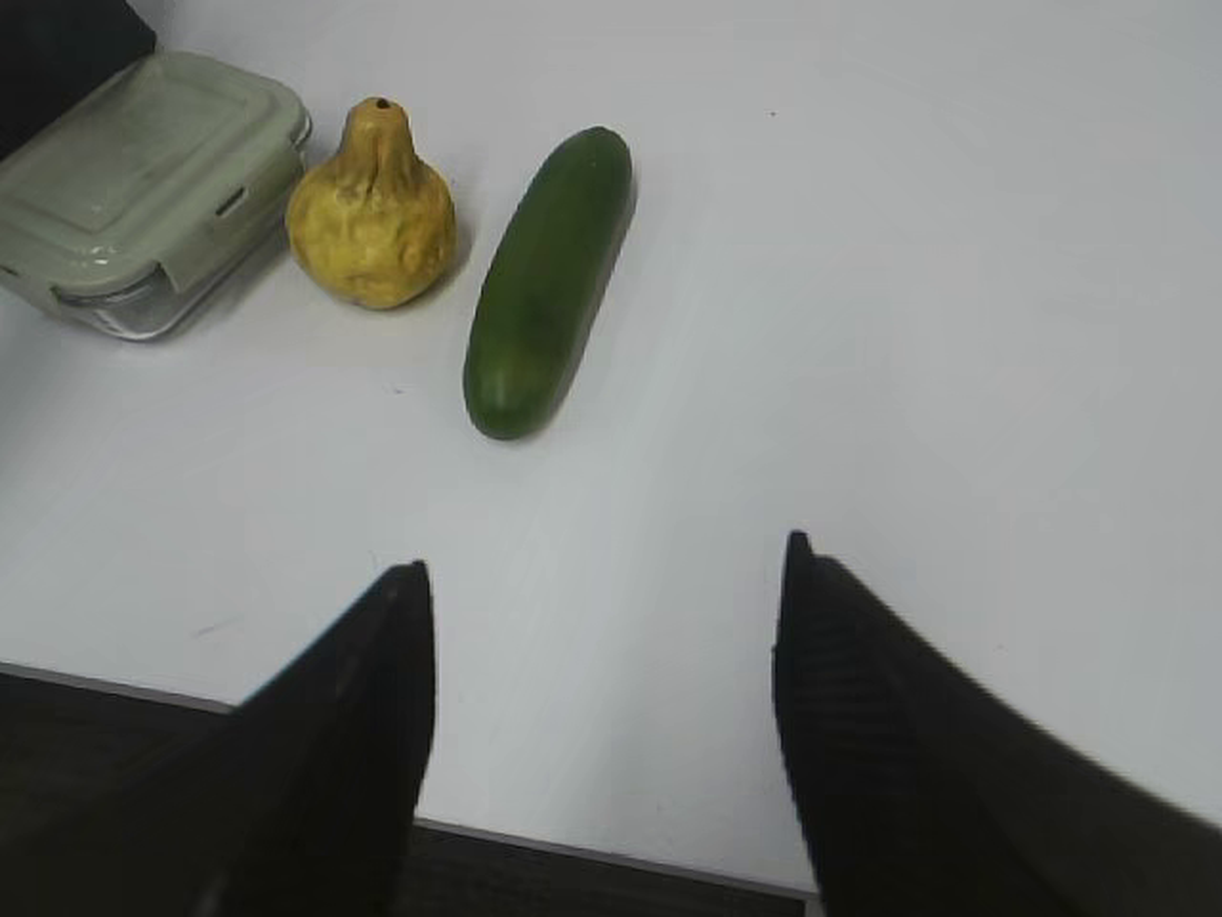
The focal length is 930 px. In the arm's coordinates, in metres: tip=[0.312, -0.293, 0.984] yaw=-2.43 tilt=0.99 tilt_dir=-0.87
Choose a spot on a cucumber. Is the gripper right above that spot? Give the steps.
Cucumber: at (554, 258)
Where the gripper would land: (590, 866)
Offset right in the picture ≈ -0.014 m
Offset up in the picture ≈ 0.235 m
Picture right, in the arm's axes = (cos(yaw), sin(yaw)) = (cos(-2.43), sin(-2.43)) = (-0.757, -0.653)
Picture up, in the arm's axes = (-sin(yaw), cos(yaw)) = (0.653, -0.757)
Move = offset right · picture right + offset up · picture up = -0.014 · (-0.757, -0.653) + 0.235 · (0.653, -0.757) = (0.164, -0.169) m
New position = tip + move = (0.312, -0.293) + (0.164, -0.169) = (0.476, -0.462) m
Distance to move = √(0.164² + (-0.169)²) = 0.235 m
Lined up (within 0.02 m)? 0.235 ≥ 0.02, so no
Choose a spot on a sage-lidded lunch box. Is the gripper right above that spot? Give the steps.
Sage-lidded lunch box: at (138, 199)
Where the gripper would land: (590, 866)
Offset right in the picture ≈ -0.186 m
Offset up in the picture ≈ 0.251 m
Picture right, in the arm's axes = (cos(yaw), sin(yaw)) = (cos(-2.43), sin(-2.43)) = (-0.757, -0.653)
Picture up, in the arm's axes = (-sin(yaw), cos(yaw)) = (0.653, -0.757)
Move = offset right · picture right + offset up · picture up = -0.186 · (-0.757, -0.653) + 0.251 · (0.653, -0.757) = (0.305, -0.069) m
New position = tip + move = (0.312, -0.293) + (0.305, -0.069) = (0.617, -0.362) m
Distance to move = √(0.305² + (-0.069)²) = 0.313 m
Lined up (within 0.02 m)? 0.313 ≥ 0.02, so no
